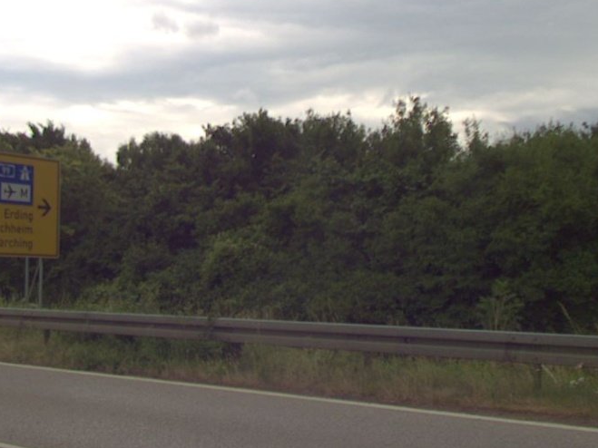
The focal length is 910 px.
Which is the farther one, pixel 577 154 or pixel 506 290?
pixel 577 154

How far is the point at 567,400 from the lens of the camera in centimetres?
894

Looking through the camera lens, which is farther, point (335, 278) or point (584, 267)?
point (335, 278)

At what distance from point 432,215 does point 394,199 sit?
2.44 meters

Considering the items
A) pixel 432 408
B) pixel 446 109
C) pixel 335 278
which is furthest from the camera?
pixel 446 109

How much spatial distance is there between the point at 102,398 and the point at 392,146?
710 inches

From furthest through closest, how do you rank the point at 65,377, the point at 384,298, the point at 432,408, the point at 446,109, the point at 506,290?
the point at 446,109 > the point at 384,298 > the point at 506,290 > the point at 65,377 > the point at 432,408

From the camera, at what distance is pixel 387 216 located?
2210cm

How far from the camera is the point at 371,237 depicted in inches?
919

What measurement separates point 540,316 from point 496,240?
1755 millimetres

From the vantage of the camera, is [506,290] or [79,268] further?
[79,268]

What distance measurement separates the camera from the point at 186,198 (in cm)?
2676

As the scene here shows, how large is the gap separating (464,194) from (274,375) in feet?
40.8

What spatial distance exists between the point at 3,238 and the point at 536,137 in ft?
48.2

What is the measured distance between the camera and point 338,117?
2853 cm

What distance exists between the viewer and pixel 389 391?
9742 mm

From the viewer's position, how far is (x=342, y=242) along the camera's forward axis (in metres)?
22.7

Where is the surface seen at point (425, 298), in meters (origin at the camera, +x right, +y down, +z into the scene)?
(2.69, 1.59, 20.18)

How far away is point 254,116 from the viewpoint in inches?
1147

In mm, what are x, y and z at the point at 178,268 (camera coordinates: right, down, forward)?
(-3304, 1194, 24403)

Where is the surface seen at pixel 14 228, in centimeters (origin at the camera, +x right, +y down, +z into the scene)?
(-563, 10, 1742)

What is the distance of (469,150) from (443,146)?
1.75 m

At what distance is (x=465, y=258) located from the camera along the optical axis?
20005 mm
